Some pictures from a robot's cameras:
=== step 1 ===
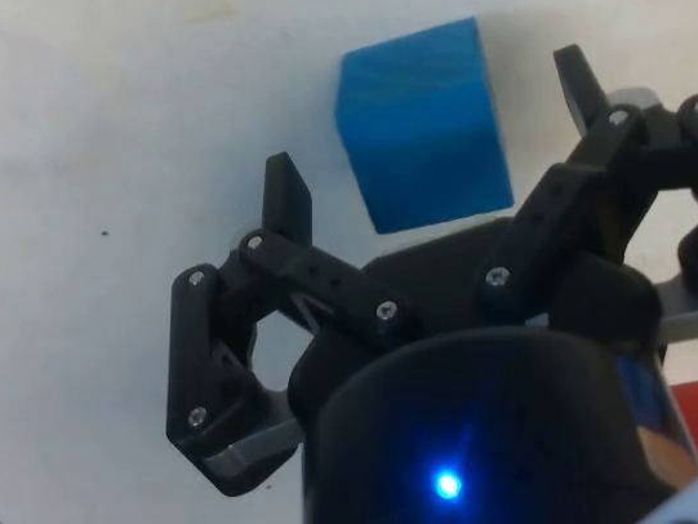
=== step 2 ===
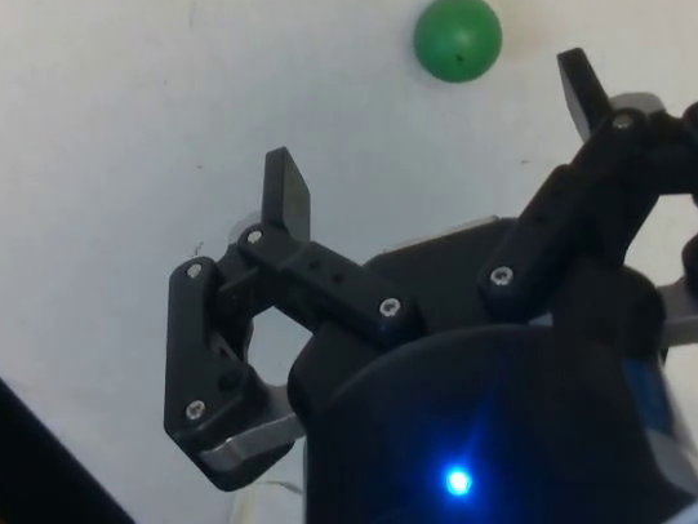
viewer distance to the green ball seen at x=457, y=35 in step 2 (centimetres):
38.3
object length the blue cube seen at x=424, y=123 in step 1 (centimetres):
6.8
